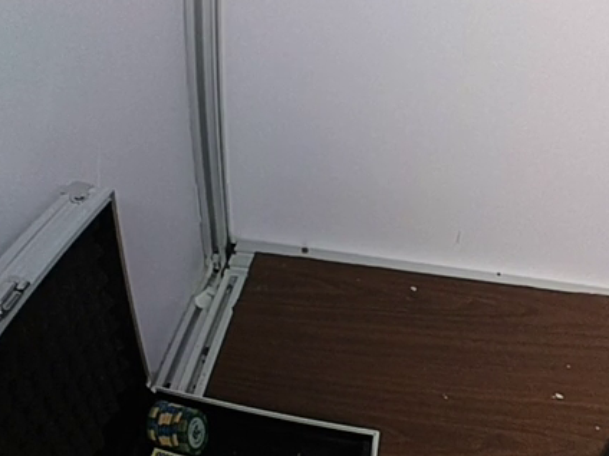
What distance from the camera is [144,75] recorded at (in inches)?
16.20

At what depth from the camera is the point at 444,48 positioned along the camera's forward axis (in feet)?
1.539

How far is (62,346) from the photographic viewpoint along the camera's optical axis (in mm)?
269

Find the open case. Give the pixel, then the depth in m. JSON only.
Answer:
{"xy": [29, 386], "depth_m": 0.234}

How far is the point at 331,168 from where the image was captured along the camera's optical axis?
57.6cm

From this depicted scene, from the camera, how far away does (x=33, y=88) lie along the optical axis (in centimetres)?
26.5

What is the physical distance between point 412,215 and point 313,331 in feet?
0.637

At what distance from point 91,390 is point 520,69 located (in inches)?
19.76

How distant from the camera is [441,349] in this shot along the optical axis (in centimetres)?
49.1

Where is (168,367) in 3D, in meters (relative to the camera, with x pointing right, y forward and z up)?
(-0.150, 0.498, -0.149)

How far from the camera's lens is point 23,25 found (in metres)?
0.241

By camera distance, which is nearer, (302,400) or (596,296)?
(302,400)

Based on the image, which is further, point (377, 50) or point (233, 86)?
point (233, 86)

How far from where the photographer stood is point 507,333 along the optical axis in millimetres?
508

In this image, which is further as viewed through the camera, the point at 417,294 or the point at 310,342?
the point at 417,294

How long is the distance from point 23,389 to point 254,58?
1.344ft

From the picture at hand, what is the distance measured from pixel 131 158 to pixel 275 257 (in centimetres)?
25.0

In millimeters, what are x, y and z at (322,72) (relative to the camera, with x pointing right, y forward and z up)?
(17, 512, 170)
